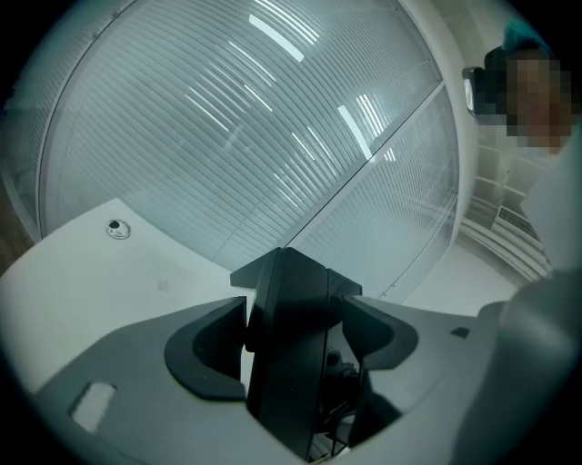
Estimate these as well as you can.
Operator: Which sits further from the lens, the spot at (304, 347) or the spot at (255, 192)?
Robot: the spot at (255, 192)
Operator: Which sits further from the lens, the spot at (351, 327) or the spot at (346, 175)?
Robot: the spot at (346, 175)
Operator: Which sits further from the lens, the spot at (165, 245) or the spot at (315, 254)?
Robot: the spot at (315, 254)
Operator: How far is the spot at (330, 183) from where the picture was taken? A rough figure will do. Spell it out.
Robot: four hundred thirty-eight millimetres
